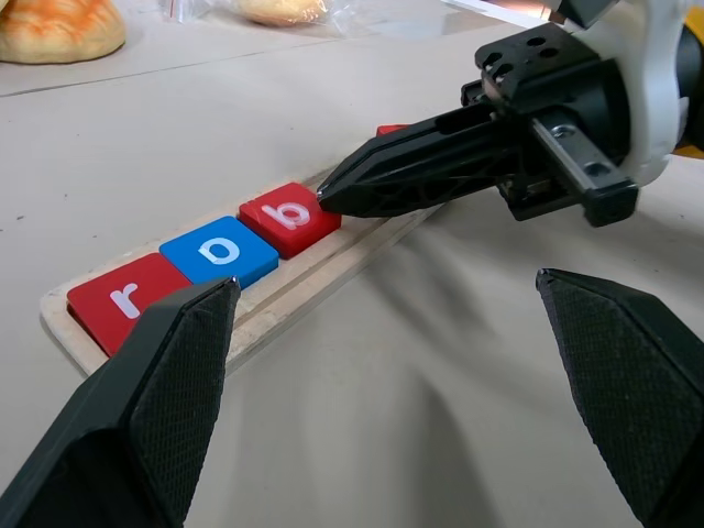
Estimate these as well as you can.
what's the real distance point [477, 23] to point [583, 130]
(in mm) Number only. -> 514
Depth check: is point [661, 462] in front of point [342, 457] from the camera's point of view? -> Yes.
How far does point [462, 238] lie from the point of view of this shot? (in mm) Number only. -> 209
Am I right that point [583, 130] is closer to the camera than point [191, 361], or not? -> No.
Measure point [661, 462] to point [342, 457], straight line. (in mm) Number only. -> 82
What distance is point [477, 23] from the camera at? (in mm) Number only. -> 565
